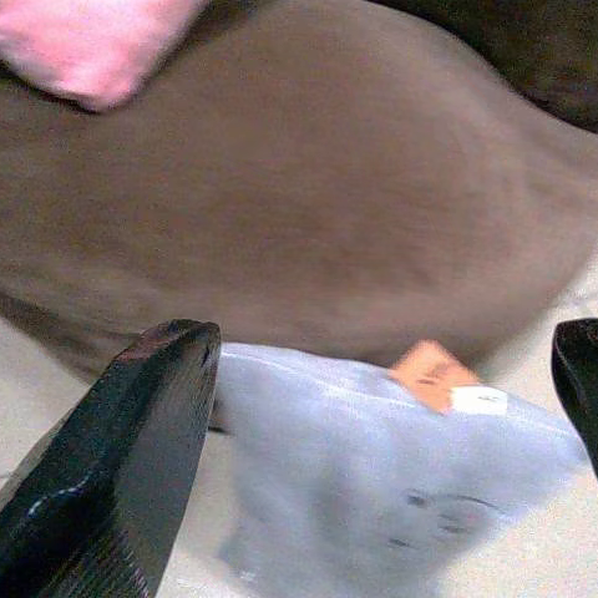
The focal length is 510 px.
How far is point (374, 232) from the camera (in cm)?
41.0
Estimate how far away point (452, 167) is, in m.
0.454
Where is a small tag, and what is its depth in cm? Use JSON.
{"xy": [426, 370], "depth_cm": 37.4}
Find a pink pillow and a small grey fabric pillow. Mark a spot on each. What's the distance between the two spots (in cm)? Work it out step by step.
Pink pillow: at (89, 52), depth ≈ 39.4 cm
Small grey fabric pillow: at (365, 488), depth ≈ 34.2 cm
Gap in the image plane ≈ 38.4 cm
Depth gap = 39.4 - 34.2 = 5.2 cm
Total distance = √(gap in the image plane² + depth gap²) = √(38.4² + 5.2²) = 38.8 cm
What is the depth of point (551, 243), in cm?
45.7
